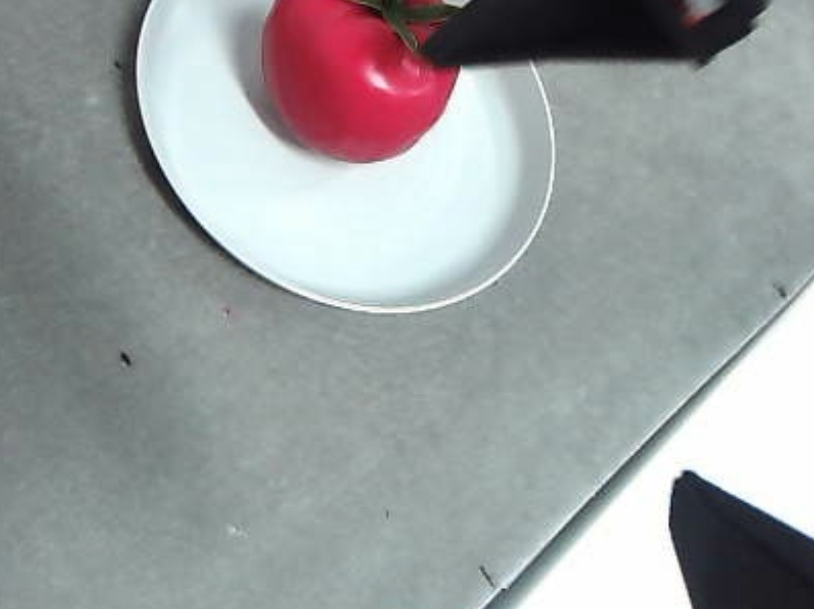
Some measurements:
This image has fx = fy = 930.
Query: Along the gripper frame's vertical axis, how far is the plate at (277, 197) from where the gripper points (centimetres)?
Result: Down by 3.0 centimetres
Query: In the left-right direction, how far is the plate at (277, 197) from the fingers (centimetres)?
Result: Left by 2.3 centimetres
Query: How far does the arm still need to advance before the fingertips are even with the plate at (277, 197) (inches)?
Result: About 10.3 inches
